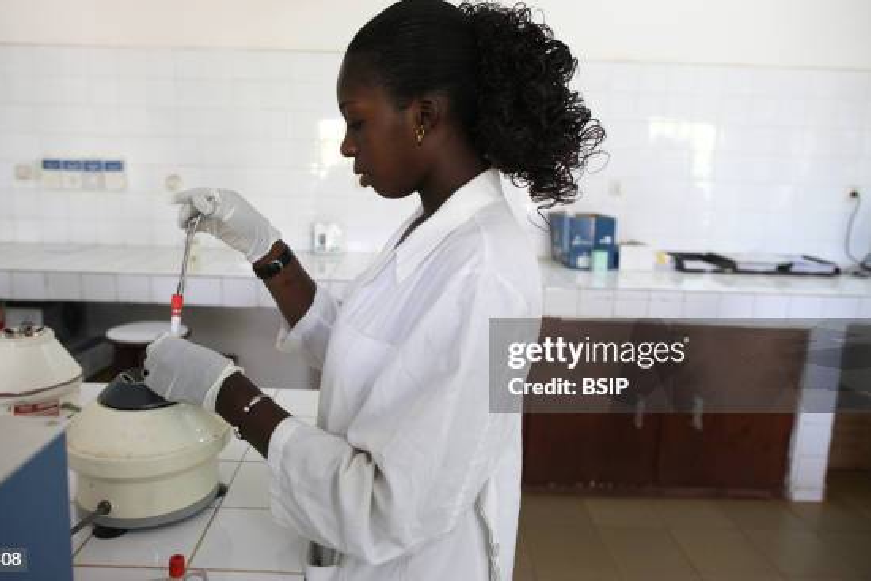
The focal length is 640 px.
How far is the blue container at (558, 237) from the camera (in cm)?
299.7
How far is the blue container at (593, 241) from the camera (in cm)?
282.8
